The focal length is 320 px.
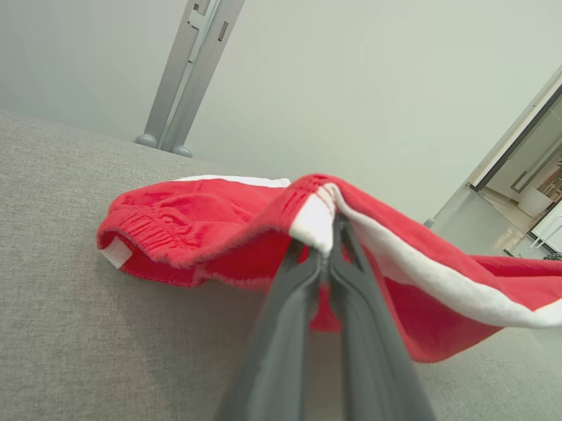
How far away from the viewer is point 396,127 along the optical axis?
2.786 ft

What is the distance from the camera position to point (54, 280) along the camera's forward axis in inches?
7.71

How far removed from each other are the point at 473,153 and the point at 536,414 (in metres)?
0.896

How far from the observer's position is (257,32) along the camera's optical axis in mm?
604

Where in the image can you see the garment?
(182, 222)

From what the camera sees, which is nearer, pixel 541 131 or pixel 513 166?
pixel 541 131

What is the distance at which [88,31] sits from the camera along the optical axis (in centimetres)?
53.6

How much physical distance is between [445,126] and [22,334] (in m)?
1.008

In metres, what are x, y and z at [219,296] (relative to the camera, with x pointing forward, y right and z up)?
(0.239, -0.043, -0.062)

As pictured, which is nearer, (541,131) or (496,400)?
(496,400)

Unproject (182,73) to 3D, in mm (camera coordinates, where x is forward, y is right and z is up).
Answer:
(620, -184, 260)

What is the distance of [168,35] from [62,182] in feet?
1.389

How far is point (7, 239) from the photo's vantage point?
203 mm

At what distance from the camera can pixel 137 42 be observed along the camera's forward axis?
1.861 ft

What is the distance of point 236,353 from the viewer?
21.0 cm

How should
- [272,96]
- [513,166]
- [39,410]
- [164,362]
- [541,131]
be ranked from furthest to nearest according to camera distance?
[513,166] > [541,131] > [272,96] > [164,362] > [39,410]

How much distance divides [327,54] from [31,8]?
0.505 metres

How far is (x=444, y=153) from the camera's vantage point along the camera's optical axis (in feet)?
3.194
